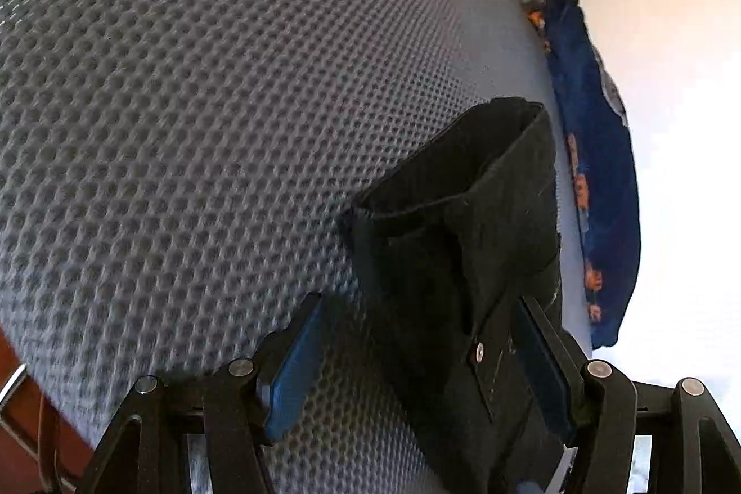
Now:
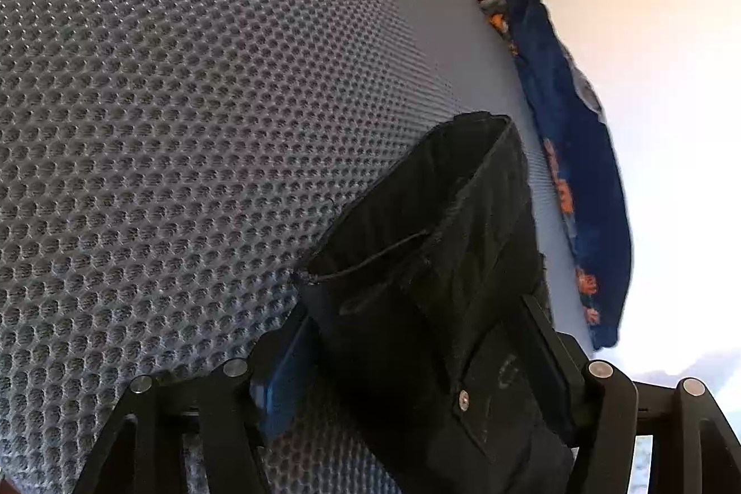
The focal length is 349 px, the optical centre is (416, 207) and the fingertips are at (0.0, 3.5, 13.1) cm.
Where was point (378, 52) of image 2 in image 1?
[427, 33]
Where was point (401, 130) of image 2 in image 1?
[441, 109]
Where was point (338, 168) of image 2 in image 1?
[385, 135]
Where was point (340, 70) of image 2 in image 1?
[392, 46]
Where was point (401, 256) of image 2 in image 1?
[439, 208]
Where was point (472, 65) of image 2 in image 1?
[509, 56]
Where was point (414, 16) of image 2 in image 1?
[461, 4]
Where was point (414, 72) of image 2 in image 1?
[458, 56]
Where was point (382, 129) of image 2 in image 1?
[425, 106]
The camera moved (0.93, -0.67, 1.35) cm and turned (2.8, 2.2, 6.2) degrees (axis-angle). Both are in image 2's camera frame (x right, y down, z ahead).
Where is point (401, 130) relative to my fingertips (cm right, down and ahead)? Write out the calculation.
In image 1: (441, 109)
Lens distortion: small
Without the rotation = (441, 109) rotated by (-2.8, -2.2, -6.2) degrees = (418, 126)
Shift in x = 418 - 401 = 17 px
Pixels from centre = 418 - 416 = 2 px
Depth = (focal length * move right - pixels from centre * move ahead) / shift = (349 * 0.93 - 2 * 1.35) / 17 = (324.57 - 2.7) / 17 = 321.87 / 17 = 18.9 cm
Right of the camera = (x - centre x) * depth / focal length = (401 - 416) * 18.9 / 349 = -0.8 cm
Down from the camera = (y - centre y) * depth / focal length = (130 - 207) * 18.9 / 349 = -4.2 cm
From the fingertips = (right, down, depth) - fingertips = (-0.8, -4.2, 18.9) - (0.0, 3.5, 13.1) = (-0.8, -7.7, 5.8) cm
Between the fingers? no
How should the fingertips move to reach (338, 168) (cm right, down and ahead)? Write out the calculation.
In image 1: (385, 135)
Lens distortion: small
Without the rotation = (385, 135) rotated by (-2.8, -2.2, -6.2) degrees = (365, 157)
Shift in x = 365 - 338 = 27 px
Pixels from centre = 365 - 416 = -51 px
Depth = (focal length * move right - pixels from centre * move ahead) / shift = (349 * 0.93 - (-51) * 1.35) / 27 = (324.57 - (-68.85)) / 27 = 393.42 / 27 = 14.6 cm
Right of the camera = (x - centre x) * depth / focal length = (338 - 416) * 14.6 / 349 = -3.3 cm
Down from the camera = (y - centre y) * depth / focal length = (168 - 207) * 14.6 / 349 = -1.6 cm
From the fingertips = (right, down, depth) - fingertips = (-3.3, -1.6, 14.6) - (0.0, 3.5, 13.1) = (-3.3, -5.1, 1.5) cm
Between the fingers? no
